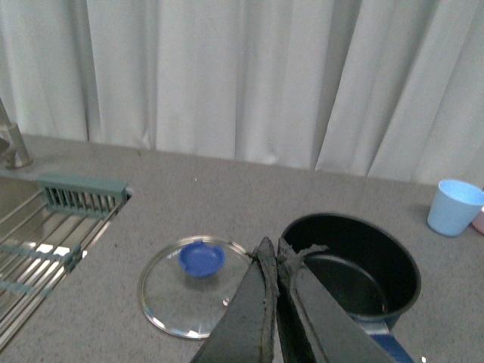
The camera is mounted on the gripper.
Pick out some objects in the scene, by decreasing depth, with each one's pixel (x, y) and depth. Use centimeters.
1. white curtain: [386, 88]; 61.0 cm
2. dish drying rack: [48, 234]; 58.5 cm
3. pink cup: [478, 223]; 55.1 cm
4. light blue cup: [456, 203]; 50.7 cm
5. black pot: [368, 272]; 44.0 cm
6. glass pot lid: [178, 302]; 39.5 cm

